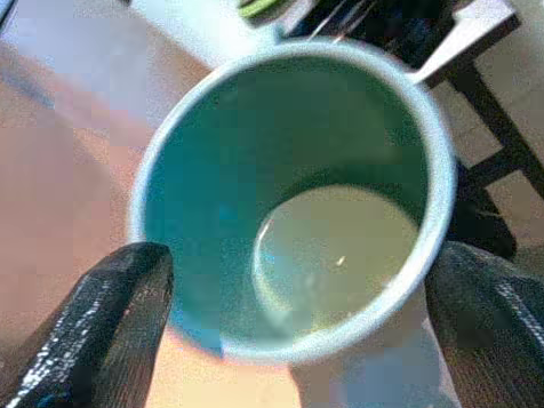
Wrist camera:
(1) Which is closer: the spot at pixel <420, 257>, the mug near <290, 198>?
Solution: spot at pixel <420, 257>
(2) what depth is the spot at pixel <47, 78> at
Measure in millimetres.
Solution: 226
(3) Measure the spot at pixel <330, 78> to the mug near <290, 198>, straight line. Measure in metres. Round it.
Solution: 0.06
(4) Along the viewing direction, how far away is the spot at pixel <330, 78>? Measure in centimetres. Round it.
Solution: 12
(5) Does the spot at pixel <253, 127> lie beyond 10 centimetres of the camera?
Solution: yes
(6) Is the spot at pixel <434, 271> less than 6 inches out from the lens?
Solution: yes
